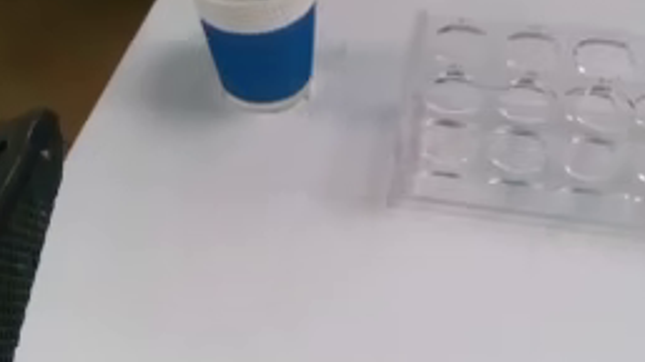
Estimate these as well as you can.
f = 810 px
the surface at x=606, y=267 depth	42 cm
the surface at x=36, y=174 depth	11 cm
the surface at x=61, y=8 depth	186 cm
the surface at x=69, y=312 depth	42 cm
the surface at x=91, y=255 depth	44 cm
